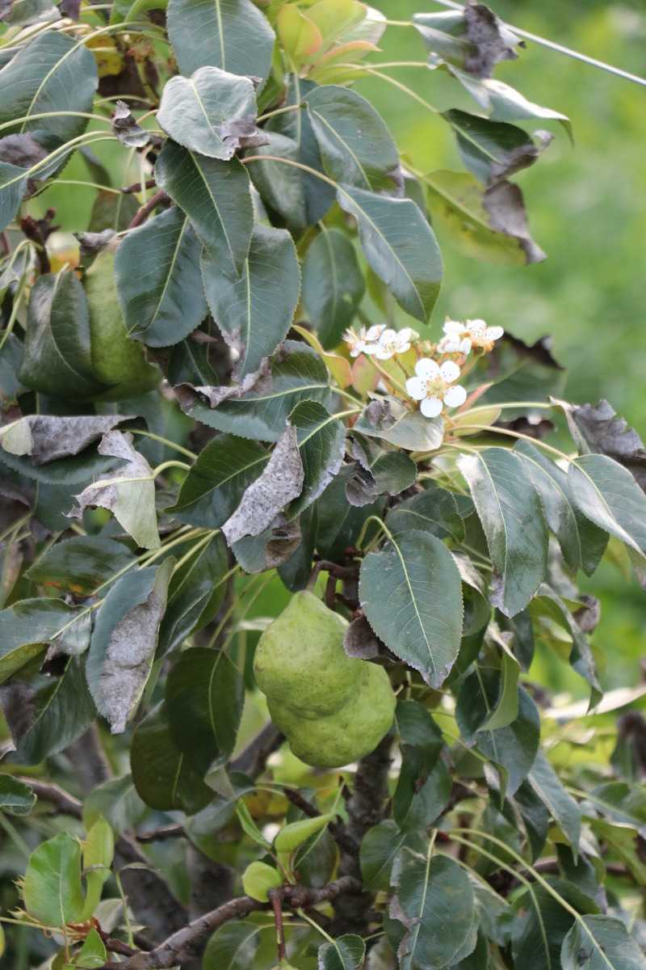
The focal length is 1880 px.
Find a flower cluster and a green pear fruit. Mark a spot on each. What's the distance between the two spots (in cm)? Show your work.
Flower cluster: pixel (426, 368), depth ≈ 92.5 cm
Green pear fruit: pixel (115, 336), depth ≈ 96.7 cm
Offset across the image ≈ 15.9 cm
Depth offset = 96.7 - 92.5 = 4.2 cm
Straight-line distance = √(offset across the image² + depth offset²) = √(15.9² + 4.2²) = 16.4 cm
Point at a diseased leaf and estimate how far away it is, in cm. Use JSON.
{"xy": [126, 642], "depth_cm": 89.1}
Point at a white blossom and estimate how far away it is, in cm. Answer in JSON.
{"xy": [467, 336], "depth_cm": 96.9}
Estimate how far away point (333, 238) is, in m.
1.18
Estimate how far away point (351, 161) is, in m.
0.99
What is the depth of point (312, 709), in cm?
91.4
